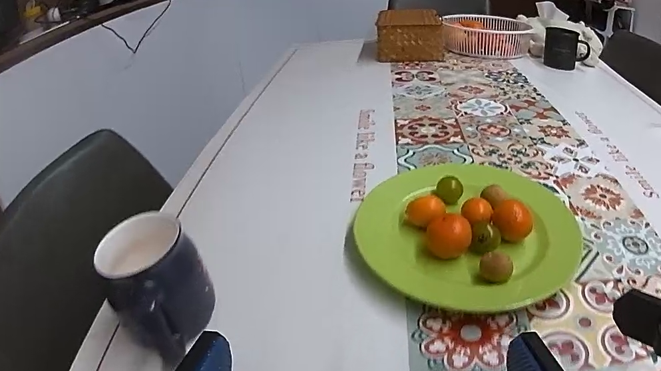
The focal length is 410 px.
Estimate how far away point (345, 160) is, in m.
0.529
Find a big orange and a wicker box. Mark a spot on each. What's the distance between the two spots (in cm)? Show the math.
Big orange: pixel (448, 236), depth ≈ 34.4 cm
Wicker box: pixel (408, 35), depth ≈ 85.6 cm
Offset in the image plane ≈ 44.6 cm
Depth offset = 85.6 - 34.4 = 51.2 cm
Straight-line distance = sqrt(offset in the image plane^2 + depth offset^2) = sqrt(44.6^2 + 51.2^2) = 67.9 cm
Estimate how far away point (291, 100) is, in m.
0.729
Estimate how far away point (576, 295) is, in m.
0.320
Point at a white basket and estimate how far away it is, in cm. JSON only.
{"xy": [500, 38], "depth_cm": 86.3}
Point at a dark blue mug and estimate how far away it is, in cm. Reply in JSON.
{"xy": [160, 293], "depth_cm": 26.4}
